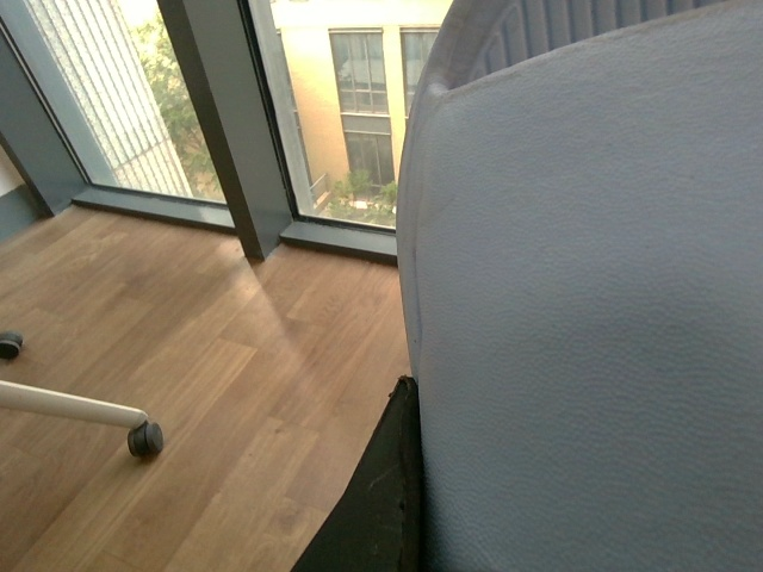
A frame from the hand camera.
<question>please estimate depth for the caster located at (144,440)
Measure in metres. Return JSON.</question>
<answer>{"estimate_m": 0.791}</answer>
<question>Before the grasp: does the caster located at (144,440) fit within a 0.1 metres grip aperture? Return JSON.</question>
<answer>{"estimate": true}</answer>
